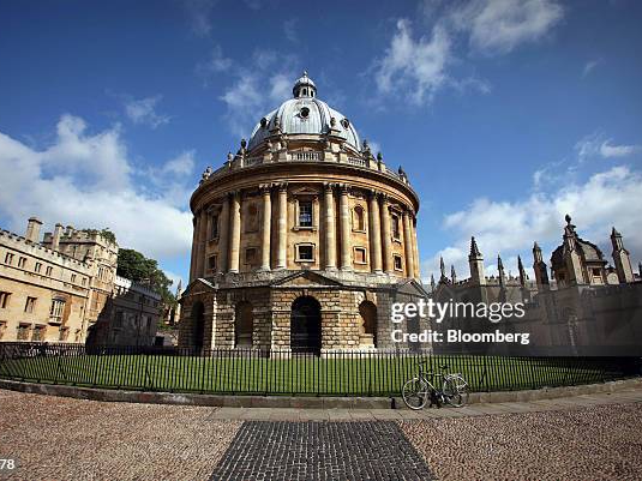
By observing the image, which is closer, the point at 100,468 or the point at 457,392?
the point at 100,468

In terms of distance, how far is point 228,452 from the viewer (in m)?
6.08

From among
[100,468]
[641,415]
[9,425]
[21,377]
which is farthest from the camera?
[21,377]

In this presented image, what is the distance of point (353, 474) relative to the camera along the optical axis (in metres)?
5.37

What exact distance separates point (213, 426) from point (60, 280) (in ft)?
124

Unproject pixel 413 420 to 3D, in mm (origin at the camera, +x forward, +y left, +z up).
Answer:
(8424, -2202, -4306)

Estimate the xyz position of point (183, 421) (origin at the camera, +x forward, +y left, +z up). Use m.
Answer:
(8.09, 3.24, -4.25)

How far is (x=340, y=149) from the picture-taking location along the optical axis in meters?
33.9

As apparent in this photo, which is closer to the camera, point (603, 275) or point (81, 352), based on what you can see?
point (81, 352)

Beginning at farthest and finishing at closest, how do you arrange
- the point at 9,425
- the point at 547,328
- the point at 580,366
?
the point at 547,328, the point at 580,366, the point at 9,425

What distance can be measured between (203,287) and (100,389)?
56.5 ft

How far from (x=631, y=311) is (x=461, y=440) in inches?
1227

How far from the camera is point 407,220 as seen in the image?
3295cm

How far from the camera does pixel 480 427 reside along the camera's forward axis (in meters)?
7.92

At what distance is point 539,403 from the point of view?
411 inches

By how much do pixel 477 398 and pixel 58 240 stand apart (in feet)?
153

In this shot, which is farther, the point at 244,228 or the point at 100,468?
the point at 244,228

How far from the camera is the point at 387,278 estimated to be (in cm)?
2764

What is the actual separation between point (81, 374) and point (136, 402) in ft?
14.4

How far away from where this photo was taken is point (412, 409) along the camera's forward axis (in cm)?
947

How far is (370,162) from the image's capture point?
3044 centimetres

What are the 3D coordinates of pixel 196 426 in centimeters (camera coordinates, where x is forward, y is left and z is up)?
(769, 279, -414)

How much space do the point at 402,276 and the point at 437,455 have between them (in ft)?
81.8
